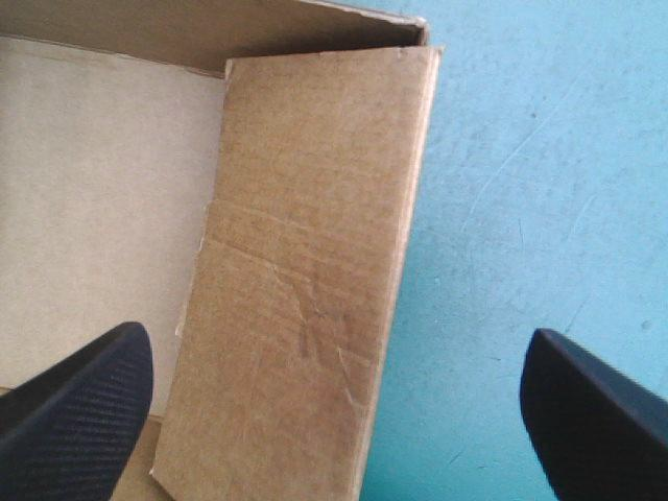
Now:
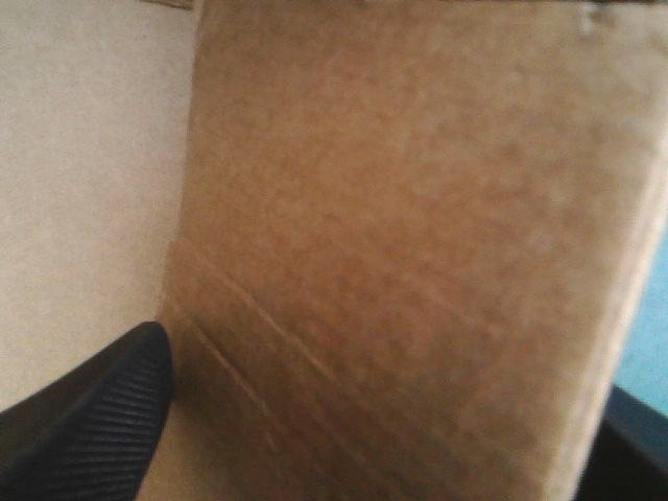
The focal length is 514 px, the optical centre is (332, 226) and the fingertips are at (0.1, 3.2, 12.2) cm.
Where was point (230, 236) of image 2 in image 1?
[250, 184]
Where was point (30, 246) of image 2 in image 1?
[126, 232]
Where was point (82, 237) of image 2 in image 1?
[161, 223]
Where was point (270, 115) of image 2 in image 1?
[274, 114]
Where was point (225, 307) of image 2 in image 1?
[248, 225]
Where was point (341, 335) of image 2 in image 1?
[316, 207]
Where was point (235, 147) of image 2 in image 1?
[253, 136]
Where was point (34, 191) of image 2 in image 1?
[131, 195]
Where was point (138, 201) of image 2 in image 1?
[198, 198]
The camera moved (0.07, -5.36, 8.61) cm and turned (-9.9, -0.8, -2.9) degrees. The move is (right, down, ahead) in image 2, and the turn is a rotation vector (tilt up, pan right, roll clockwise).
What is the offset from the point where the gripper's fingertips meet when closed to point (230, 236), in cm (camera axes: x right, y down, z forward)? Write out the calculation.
In image 1: (250, 184)
Lens distortion: small
With the camera's turn undone = (250, 184) rotated by (9.9, 0.8, 2.9) degrees = (260, 89)
Disparity in y = 89 - 236 = -147 px
Pixels from centre = 89 - 226 = -137 px
Depth = (focal length × move down - pixels from centre × move ahead) / disparity = (514 × (-5.36) - (-137) × 8.61) / (-147) = (-2755.04 - (-1179.57)) / (-147) = -1575.47 / (-147) = 10.7 cm
Right of the camera = (x - centre x) × depth / focal length = (230 - 332) × 10.7 / 514 = -2.1 cm
Down from the camera = (y - centre y) × depth / focal length = (236 - 226) × 10.7 / 514 = 0.2 cm
From the fingertips = (right, down, depth) - fingertips = (-2.1, 0.2, 10.7) - (0.1, 3.2, 12.2) = (-2.2, -3.0, -1.5) cm
Between the fingers? no
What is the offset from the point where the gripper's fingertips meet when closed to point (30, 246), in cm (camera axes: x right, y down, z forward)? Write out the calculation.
In image 1: (126, 232)
Lens distortion: small
With the camera's turn undone = (126, 232) rotated by (9.9, 0.8, 2.9) degrees = (134, 132)
Disparity in y = 132 - 246 = -114 px
Pixels from centre = 132 - 226 = -94 px
Depth = (focal length × move down - pixels from centre × move ahead) / disparity = (514 × (-5.36) - (-94) × 8.61) / (-114) = (-2755.04 - (-809.34)) / (-114) = -1945.7 / (-114) = 17.1 cm
Right of the camera ≈ -9.9 cm
Down from the camera ≈ 0.7 cm
From the fingertips = (right, down, depth) - fingertips = (-9.9, 0.7, 17.1) - (0.1, 3.2, 12.2) = (-10.0, -2.5, 4.9) cm
Between the fingers? no
